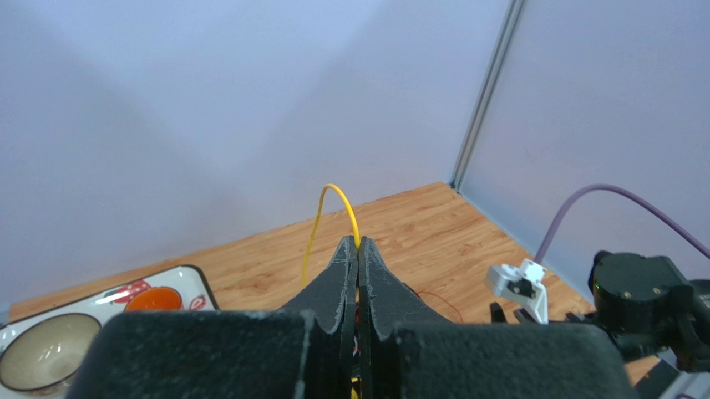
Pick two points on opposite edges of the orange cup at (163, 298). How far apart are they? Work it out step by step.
Physical span ≈ 7.8 cm
Edge pixels: (132, 299), (180, 298)
Apparent span = √((180 - 132)² + (299 - 298)²) = 48 px
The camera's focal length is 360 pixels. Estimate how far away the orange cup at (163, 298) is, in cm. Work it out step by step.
Depth = focal length × physical span / apparent span = 360 × 7.8 / 48 = 58.5 cm
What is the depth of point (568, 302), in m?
0.84
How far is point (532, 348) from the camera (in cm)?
3.1
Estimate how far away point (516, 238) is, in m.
1.05
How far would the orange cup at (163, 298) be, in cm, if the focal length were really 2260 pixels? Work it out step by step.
Depth = focal length × physical span / apparent span = 2260 × 7.8 / 48 = 367.2 cm
